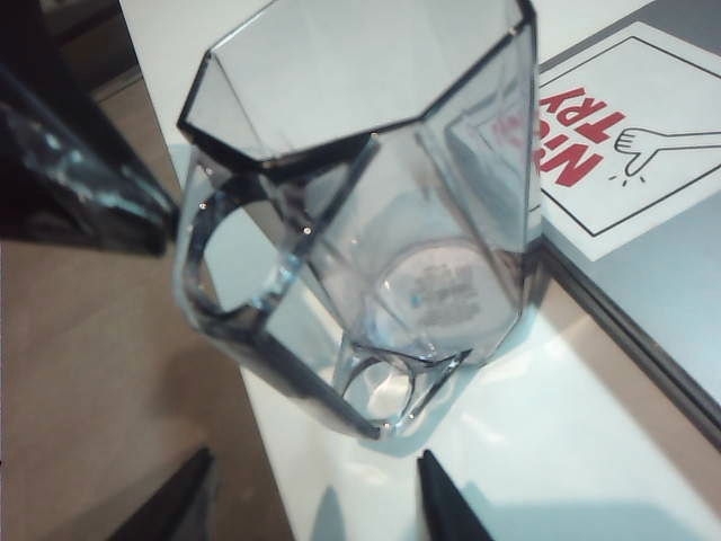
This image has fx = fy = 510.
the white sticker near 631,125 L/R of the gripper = Right.
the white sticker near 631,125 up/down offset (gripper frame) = 3 centimetres up.
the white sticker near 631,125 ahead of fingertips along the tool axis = 12 centimetres.
